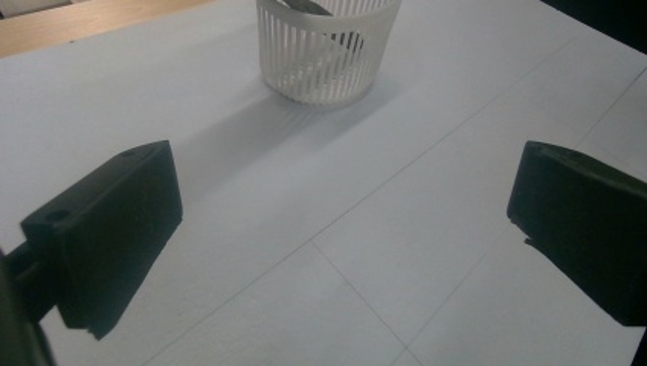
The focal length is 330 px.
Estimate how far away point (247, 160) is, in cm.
26.8
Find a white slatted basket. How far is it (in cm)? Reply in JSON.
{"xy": [322, 51], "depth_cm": 25.4}
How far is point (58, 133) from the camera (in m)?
0.256
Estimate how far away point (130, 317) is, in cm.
19.3
